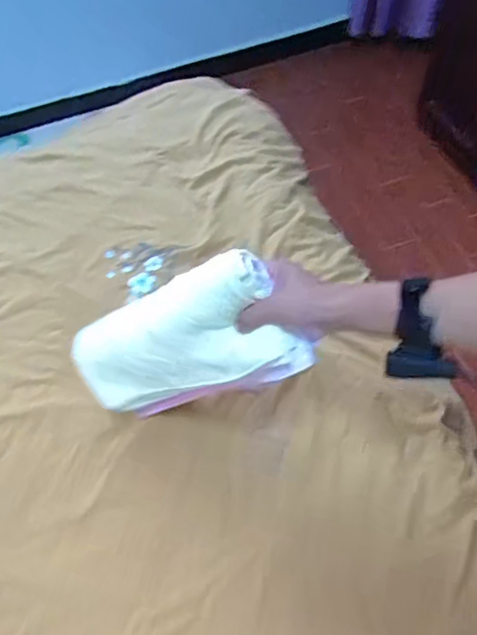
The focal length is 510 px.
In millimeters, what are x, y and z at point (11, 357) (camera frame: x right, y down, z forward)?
(-397, 70, 869)

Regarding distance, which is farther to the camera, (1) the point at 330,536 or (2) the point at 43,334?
(2) the point at 43,334

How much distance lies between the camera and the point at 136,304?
0.689 metres

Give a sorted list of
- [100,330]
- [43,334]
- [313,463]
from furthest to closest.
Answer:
[43,334]
[313,463]
[100,330]

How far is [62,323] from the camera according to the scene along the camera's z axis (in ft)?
2.940

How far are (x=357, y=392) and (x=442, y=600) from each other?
310mm

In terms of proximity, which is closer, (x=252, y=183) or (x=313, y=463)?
(x=313, y=463)

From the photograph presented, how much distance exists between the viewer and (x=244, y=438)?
2.623 feet

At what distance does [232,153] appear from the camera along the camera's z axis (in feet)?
3.579

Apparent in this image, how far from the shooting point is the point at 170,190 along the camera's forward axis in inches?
40.97

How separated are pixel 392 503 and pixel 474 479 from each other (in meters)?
0.121

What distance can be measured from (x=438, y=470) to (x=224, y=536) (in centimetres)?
33.4

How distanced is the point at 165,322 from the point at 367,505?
42.5 cm

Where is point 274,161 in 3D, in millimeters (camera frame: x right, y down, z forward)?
(74, -327, 1097)

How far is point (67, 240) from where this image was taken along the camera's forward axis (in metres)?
1.004

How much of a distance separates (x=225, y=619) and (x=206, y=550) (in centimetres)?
9.4

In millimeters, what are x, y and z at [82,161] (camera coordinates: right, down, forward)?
(-326, -326, 1064)

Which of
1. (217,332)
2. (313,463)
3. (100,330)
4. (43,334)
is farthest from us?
(43,334)

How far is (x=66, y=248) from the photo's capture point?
988mm

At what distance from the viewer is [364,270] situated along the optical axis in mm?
1013

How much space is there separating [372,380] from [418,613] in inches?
13.19

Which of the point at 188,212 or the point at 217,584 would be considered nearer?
the point at 217,584

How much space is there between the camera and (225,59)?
1.979 meters
